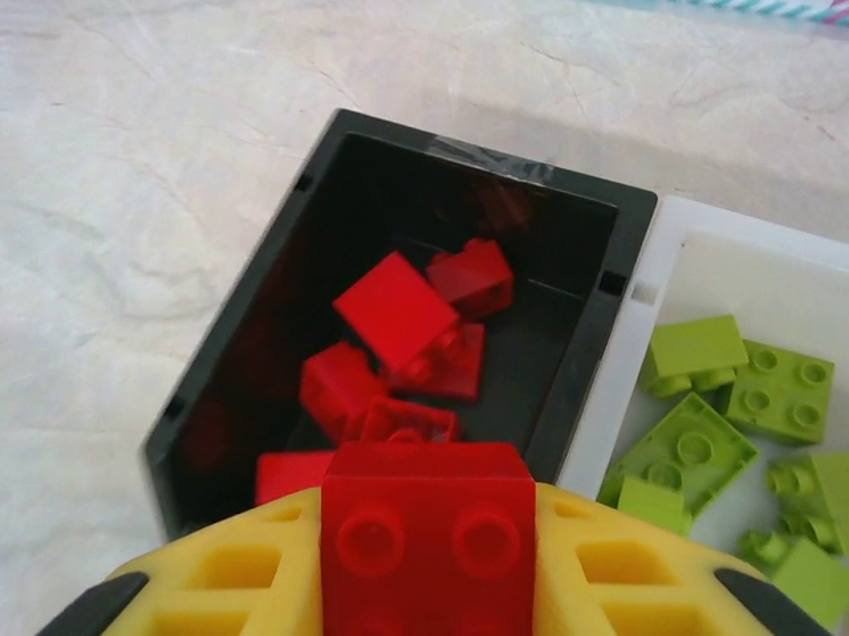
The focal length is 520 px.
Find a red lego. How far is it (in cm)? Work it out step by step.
Pixel: (429, 530)
Opposite edges: (321, 539), (535, 539)
Apparent size = 535 − 321 = 214 px
Real size ≈ 2.9 cm
Depth = focal length × real size ÷ apparent size = 520 × 2.9 ÷ 214 = 7.0 cm
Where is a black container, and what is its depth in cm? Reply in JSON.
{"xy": [381, 186], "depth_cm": 21.5}
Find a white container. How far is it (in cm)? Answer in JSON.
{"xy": [711, 261], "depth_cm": 16.8}
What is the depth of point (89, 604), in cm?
5.7
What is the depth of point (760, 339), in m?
0.197
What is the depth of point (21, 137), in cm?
33.5
